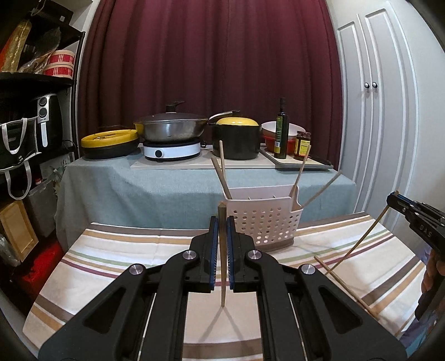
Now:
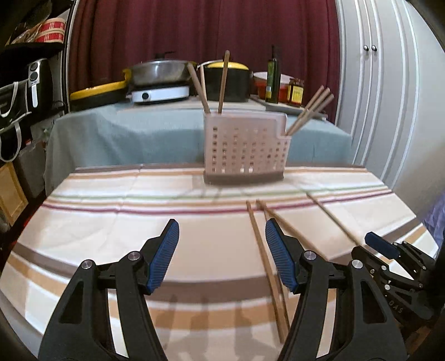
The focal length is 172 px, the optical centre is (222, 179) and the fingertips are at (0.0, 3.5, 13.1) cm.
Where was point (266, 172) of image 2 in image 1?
[280, 240]
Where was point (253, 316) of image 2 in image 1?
out of view
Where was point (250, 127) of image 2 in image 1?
[266, 208]
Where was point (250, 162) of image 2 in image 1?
[266, 235]
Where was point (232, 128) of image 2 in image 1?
[250, 210]
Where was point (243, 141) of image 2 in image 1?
[260, 220]
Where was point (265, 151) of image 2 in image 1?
[279, 225]
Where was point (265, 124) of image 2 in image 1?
[279, 203]
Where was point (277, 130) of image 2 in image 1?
[290, 207]
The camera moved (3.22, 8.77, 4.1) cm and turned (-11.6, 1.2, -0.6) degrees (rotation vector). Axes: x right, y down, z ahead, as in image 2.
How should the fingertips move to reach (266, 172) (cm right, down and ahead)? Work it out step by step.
Match in image 1: (280, 240)
Lens distortion: too large to triangulate
Depth by eye ≈ 37.2 cm
Right of the camera ≈ 9.8 cm
Down from the camera ≈ -1.7 cm
Offset = (right, down, depth) - fingertips = (9.8, -1.7, 37.2) - (0.0, 3.5, 13.1) = (9.8, -5.2, 24.1) cm
Between the fingers? no
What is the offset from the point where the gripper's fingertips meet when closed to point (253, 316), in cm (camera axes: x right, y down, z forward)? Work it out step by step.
Match in image 1: out of view, so can't triangulate
Depth by eye ≈ 14.2 cm
Right of the camera ≈ 3.4 cm
Down from the camera ≈ 15.0 cm
Offset = (right, down, depth) - fingertips = (3.4, 15.0, 14.2) - (0.0, 3.5, 13.1) = (3.4, 11.5, 1.1) cm
Between the fingers? no
